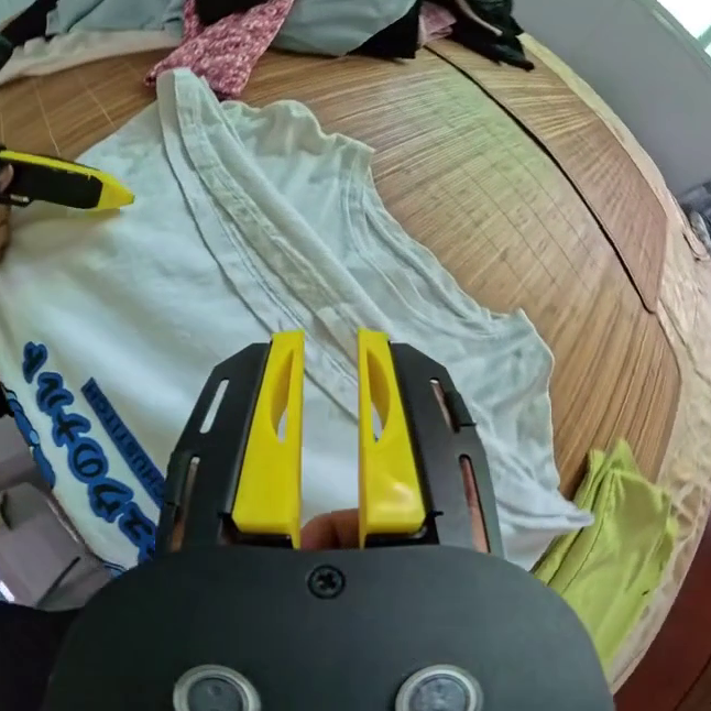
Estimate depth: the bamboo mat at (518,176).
0.379 m

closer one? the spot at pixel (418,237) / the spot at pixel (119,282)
the spot at pixel (119,282)

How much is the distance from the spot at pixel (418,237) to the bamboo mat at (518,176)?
0.243 m

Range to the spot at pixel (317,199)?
0.265 m

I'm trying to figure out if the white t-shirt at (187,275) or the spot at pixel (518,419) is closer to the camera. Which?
the white t-shirt at (187,275)

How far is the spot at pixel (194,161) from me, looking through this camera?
0.232 m

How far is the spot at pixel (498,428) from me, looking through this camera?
0.269 m

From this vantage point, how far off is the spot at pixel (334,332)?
0.244 m

